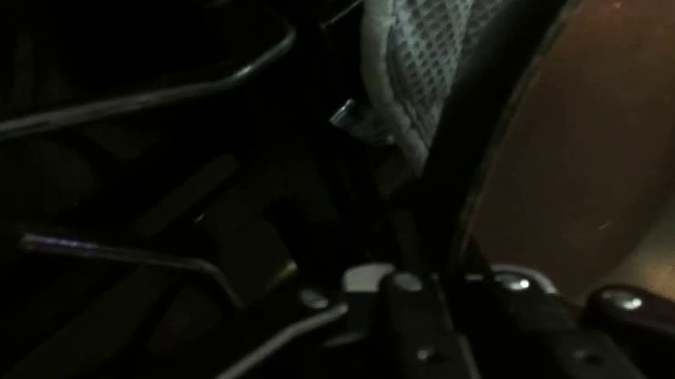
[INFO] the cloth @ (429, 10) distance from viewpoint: 200 millimeters.
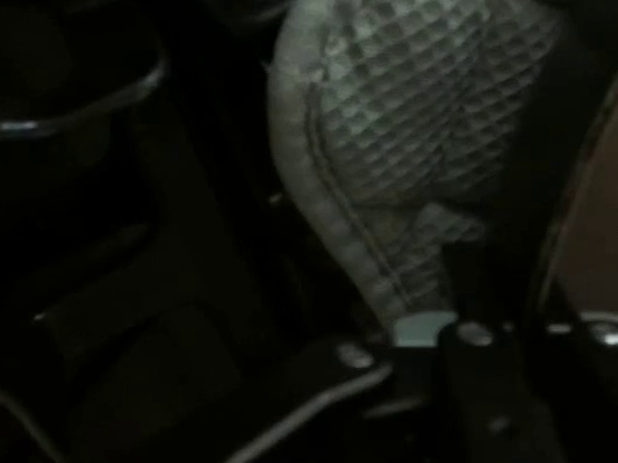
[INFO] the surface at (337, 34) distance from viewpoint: 157 millimeters.
